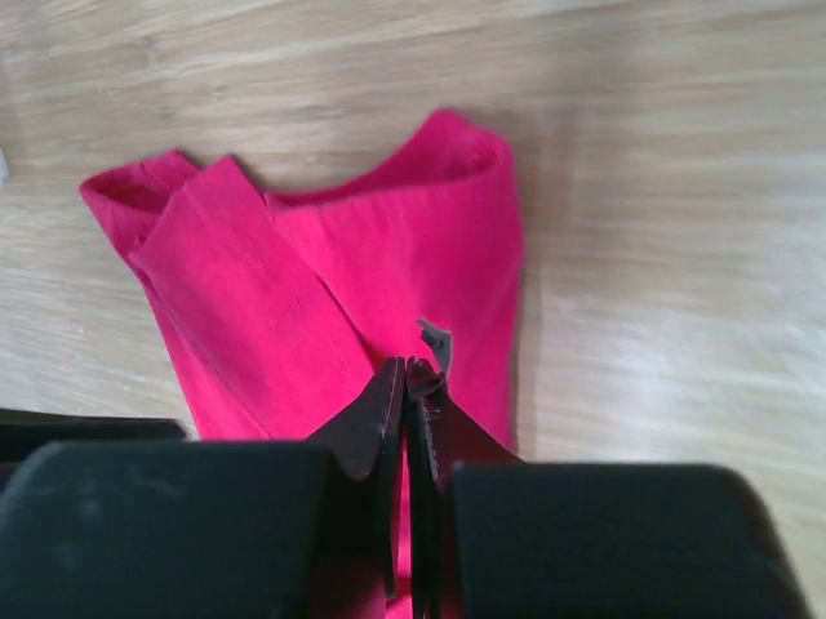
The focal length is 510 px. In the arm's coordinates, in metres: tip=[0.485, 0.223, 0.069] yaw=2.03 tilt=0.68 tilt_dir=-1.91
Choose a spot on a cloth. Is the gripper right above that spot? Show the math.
Cloth: at (282, 295)
Going straight down, the gripper lands at: (466, 316)
Offset right in the picture ≈ -0.088 m
Offset up in the picture ≈ -0.008 m (as if seen from straight overhead; perspective puts the point's pixel above the landing spot)
Picture right, in the arm's axes = (cos(yaw), sin(yaw)) = (cos(2.03), sin(2.03)) = (-0.443, 0.896)
Picture up, in the arm's axes = (-sin(yaw), cos(yaw)) = (-0.896, -0.443)
Move = offset right × picture right + offset up × picture up = -0.088 × (-0.443, 0.896) + (-0.008) × (-0.896, -0.443) = (0.046, -0.075) m
Target = tip + move = (0.485, 0.223) + (0.046, -0.075) = (0.531, 0.148) m
Distance to move = √(0.046² + (-0.075)²) = 0.088 m
Lined up (within 0.02 m)? 0.088 ≥ 0.02, so no
